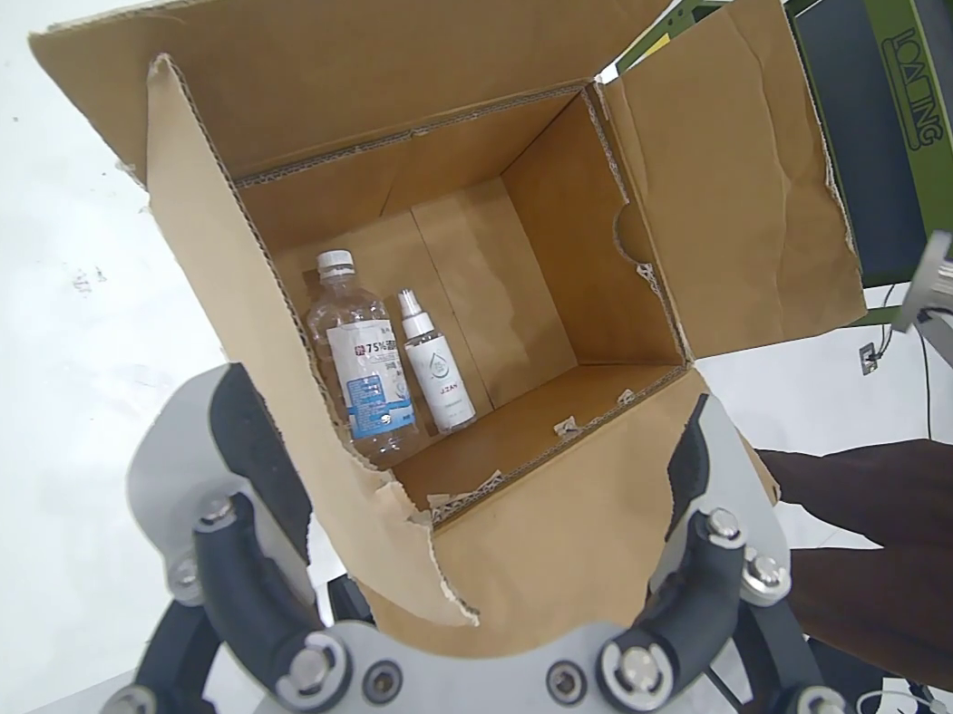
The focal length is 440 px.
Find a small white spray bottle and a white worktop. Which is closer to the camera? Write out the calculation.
Small white spray bottle: pixel (434, 377), depth ≈ 40.6 cm
White worktop: pixel (24, 303), depth ≈ 31.6 cm
Depths: 31.6 < 40.6
Answer: white worktop
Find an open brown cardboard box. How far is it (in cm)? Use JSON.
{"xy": [577, 259], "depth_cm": 42.2}
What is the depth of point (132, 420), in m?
0.346
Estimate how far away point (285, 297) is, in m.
0.136
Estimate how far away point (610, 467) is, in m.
0.309
